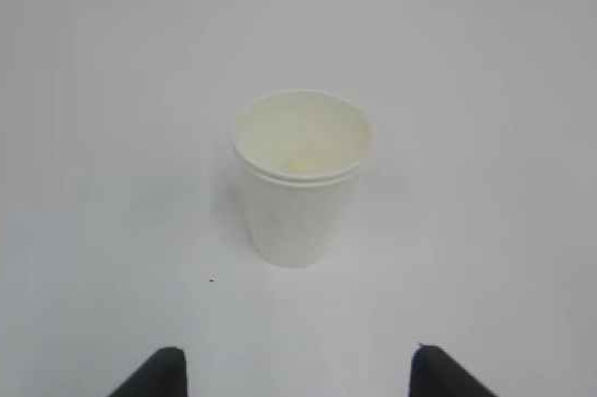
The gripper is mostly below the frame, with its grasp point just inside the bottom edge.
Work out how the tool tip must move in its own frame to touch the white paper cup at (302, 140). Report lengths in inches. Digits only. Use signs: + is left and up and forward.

(-0.2, 0.6, 8.7)

